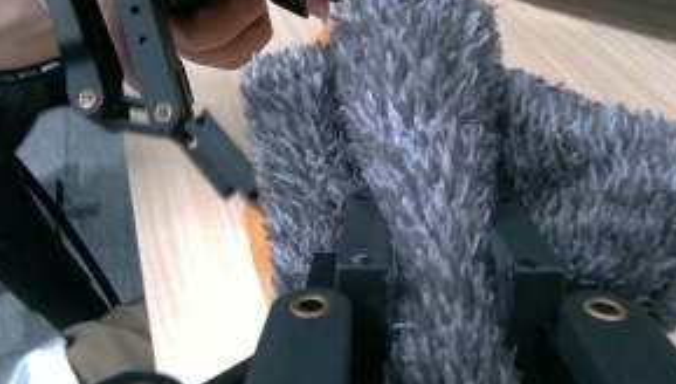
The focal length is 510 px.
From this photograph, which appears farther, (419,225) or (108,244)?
(108,244)

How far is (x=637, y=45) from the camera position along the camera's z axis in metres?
0.281

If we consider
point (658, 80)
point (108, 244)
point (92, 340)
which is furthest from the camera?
point (108, 244)

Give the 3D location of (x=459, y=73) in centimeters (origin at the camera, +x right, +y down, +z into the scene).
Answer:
(2.1, -2.0, 8.6)

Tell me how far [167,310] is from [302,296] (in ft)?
0.697

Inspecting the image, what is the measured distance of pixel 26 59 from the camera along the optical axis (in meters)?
0.281

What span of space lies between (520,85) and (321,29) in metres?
0.296

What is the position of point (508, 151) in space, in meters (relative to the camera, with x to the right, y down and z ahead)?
(0.033, -0.008, 0.095)

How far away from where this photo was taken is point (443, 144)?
83mm

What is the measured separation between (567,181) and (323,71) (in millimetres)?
50

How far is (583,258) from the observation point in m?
0.089

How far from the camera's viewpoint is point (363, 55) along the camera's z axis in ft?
0.294

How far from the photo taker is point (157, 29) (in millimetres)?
159

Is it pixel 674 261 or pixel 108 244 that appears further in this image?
pixel 108 244

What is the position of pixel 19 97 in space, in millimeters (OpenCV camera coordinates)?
(-216, -65, 361)

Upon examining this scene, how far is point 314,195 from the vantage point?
0.097 meters

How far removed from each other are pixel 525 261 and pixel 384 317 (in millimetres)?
23

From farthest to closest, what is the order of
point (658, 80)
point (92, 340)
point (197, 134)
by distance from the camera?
point (92, 340)
point (658, 80)
point (197, 134)

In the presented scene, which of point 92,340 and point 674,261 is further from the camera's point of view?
point 92,340

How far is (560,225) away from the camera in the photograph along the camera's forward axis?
91 millimetres

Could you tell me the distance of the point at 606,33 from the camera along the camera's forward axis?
294 millimetres

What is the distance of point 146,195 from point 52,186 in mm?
1318

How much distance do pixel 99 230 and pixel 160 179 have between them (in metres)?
1.085
